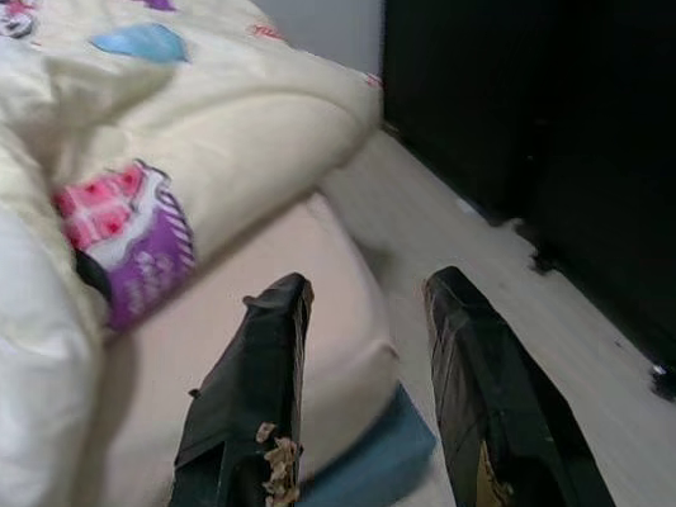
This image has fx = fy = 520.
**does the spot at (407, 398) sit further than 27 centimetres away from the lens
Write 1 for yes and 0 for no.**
1

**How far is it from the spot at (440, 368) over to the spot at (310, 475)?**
44.2 centimetres

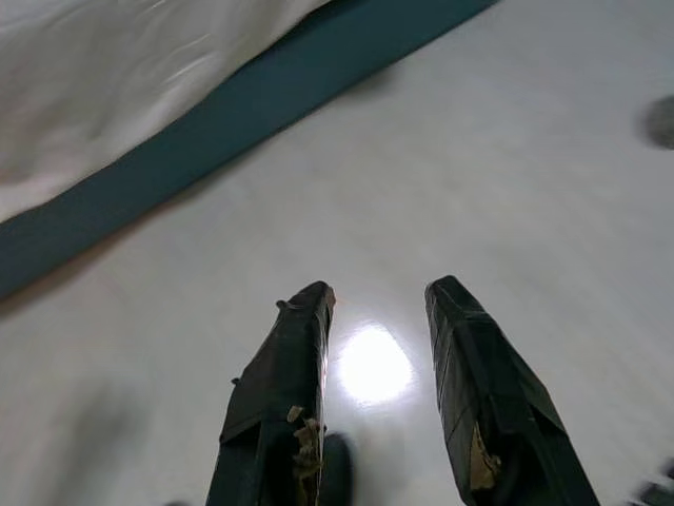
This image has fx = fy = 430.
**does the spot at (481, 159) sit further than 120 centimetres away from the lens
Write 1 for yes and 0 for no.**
0

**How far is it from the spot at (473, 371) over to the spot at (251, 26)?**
64.3 centimetres

